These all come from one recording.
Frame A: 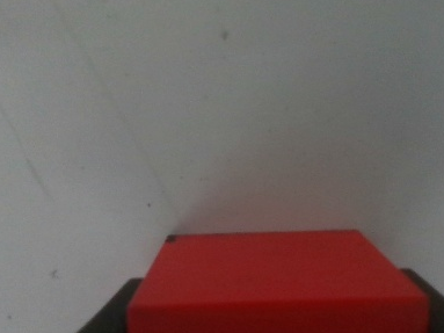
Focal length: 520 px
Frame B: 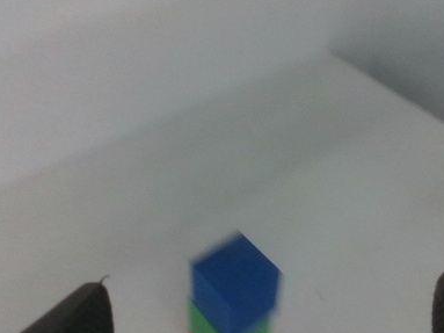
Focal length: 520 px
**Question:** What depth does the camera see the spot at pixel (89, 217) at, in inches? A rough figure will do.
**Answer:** ~25 inches.

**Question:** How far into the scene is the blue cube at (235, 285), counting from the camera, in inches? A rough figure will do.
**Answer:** ~15 inches.

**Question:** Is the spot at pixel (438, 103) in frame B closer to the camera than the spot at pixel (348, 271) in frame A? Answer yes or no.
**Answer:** No.

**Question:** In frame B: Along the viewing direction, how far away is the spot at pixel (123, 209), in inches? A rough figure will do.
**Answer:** ~26 inches.

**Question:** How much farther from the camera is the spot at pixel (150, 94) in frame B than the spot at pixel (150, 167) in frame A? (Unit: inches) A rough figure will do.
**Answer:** 23 inches.

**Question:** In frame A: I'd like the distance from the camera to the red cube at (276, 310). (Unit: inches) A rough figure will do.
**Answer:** ~4 inches.

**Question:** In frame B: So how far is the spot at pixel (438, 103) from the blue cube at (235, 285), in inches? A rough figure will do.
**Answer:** ~29 inches.

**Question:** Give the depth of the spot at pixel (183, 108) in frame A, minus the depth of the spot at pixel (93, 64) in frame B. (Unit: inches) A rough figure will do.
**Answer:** -20 inches.

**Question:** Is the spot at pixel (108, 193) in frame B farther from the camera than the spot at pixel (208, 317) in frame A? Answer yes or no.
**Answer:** Yes.

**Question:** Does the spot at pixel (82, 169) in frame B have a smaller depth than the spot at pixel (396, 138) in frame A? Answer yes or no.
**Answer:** No.

